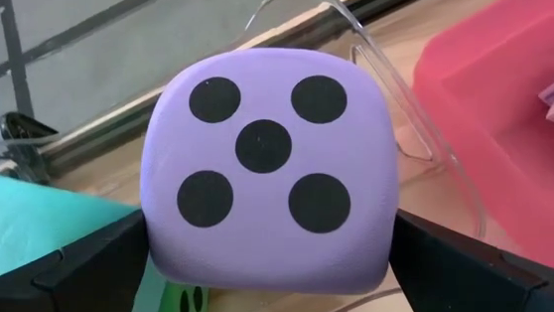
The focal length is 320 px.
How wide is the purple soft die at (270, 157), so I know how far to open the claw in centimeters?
about 7.6 centimetres
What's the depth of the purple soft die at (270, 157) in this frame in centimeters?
about 9.4 centimetres
